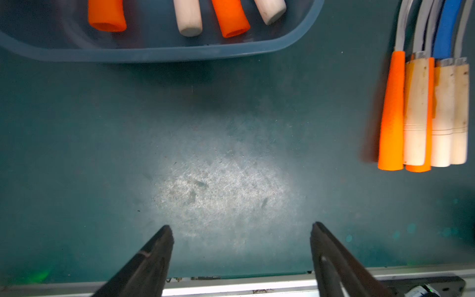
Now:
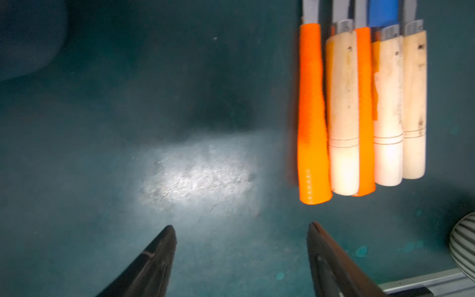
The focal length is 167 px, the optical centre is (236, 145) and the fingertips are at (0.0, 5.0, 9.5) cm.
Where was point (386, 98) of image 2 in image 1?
[442, 103]
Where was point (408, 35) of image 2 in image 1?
[458, 65]
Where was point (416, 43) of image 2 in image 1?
[463, 71]
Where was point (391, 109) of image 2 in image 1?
[445, 110]
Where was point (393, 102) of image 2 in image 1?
[448, 106]
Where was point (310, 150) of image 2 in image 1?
[392, 130]
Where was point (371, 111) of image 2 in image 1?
[431, 111]
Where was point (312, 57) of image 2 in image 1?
[399, 70]
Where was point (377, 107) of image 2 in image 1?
[436, 109]
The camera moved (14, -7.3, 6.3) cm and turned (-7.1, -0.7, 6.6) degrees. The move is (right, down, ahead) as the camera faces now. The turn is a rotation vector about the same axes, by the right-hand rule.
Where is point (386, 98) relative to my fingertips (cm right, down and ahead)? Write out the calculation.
Same point in image 1: (442, 103)
Lens distortion: small
With the camera's turn undone = (442, 103) rotated by (7.1, 0.7, -6.6) degrees = (450, 54)
Parallax in x = 450 - 386 = 64 px
Pixels from centre = 450 - 236 = 214 px
Depth = (focal length · move right - pixels from centre · move ahead) / parallax = (167 · 14 - 214 · 6.3) / 64 = (2338 - 1348.2) / 64 = 989.8 / 64 = 15.5 cm
Right of the camera ≈ 14.0 cm
Down from the camera ≈ -4.1 cm
From the fingertips = (right, down, depth) - fingertips = (14.0, -4.1, 15.5) - (0.0, 5.0, 9.5) = (14.0, -9.1, 6.0) cm
Is that point where the fingertips would close? no
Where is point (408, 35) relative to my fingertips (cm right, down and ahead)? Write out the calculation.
Same point in image 1: (458, 65)
Lens distortion: small
With the camera's turn undone = (458, 65) rotated by (7.1, 0.7, -6.6) degrees = (470, 7)
Parallax in x = 470 - 408 = 62 px
Pixels from centre = 470 - 236 = 234 px
Depth = (focal length · move right - pixels from centre · move ahead) / parallax = (167 · 14 - 234 · 6.3) / 62 = (2338 - 1474.2) / 62 = 863.8 / 62 = 13.9 cm
Right of the camera ≈ 14.5 cm
Down from the camera ≈ -8.6 cm
From the fingertips = (right, down, depth) - fingertips = (14.5, -8.6, 13.9) - (0.0, 5.0, 9.5) = (14.5, -13.6, 4.4) cm
Is that point where the fingertips would close? no
